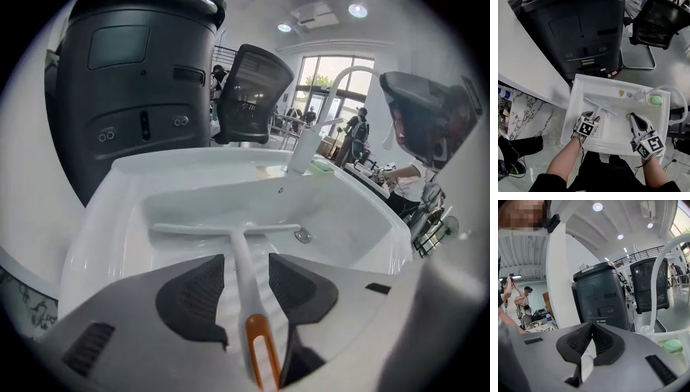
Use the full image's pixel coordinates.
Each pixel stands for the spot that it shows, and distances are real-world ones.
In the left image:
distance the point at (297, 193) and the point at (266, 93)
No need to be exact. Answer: 76 centimeters.
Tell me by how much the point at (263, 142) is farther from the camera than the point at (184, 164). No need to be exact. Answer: 72 centimeters.
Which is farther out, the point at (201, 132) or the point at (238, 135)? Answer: The point at (238, 135).
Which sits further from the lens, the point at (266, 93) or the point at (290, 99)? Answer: The point at (290, 99).
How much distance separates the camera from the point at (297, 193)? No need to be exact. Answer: 30 centimeters.
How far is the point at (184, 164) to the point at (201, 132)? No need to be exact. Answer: 30 centimeters.
